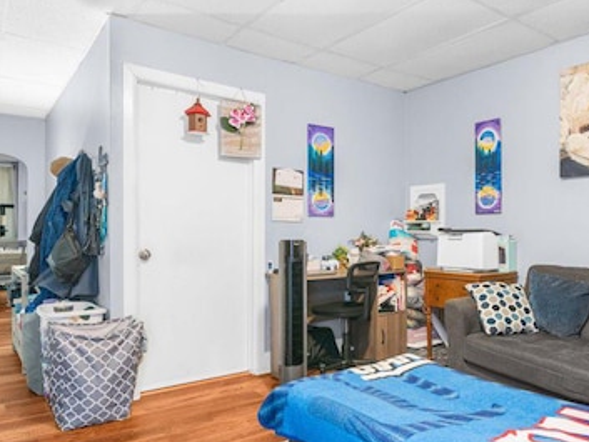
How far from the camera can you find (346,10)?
10.7 ft

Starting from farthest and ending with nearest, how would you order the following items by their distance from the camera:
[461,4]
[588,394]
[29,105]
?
[29,105] > [461,4] > [588,394]

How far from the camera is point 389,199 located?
190 inches

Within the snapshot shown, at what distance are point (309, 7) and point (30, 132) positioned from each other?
18.4 feet

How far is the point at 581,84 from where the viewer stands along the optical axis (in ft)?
10.7

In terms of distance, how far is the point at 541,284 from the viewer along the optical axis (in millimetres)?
3132

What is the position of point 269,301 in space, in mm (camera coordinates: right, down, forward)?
(-173, 651, 4102)

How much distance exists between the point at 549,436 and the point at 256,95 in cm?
332

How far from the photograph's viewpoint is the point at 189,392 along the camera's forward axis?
3649 millimetres

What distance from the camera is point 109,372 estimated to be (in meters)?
3.17

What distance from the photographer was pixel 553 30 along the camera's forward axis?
3279 mm

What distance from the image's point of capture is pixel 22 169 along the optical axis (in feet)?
29.0

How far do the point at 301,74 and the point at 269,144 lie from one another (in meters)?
0.72

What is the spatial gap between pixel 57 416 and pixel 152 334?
2.49 feet

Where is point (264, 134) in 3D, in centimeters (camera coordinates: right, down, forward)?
(-21, -69, 415)

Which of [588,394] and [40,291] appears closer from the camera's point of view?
[588,394]

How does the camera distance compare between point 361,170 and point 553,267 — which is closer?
point 553,267

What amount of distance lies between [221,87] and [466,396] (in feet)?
9.66

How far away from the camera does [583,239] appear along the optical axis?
10.8 feet

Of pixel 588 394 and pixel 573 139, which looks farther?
pixel 573 139

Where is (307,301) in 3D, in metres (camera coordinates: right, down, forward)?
(0.13, 0.65, 4.05)

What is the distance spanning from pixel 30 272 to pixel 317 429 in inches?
124

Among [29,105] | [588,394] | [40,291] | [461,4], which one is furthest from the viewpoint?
[29,105]
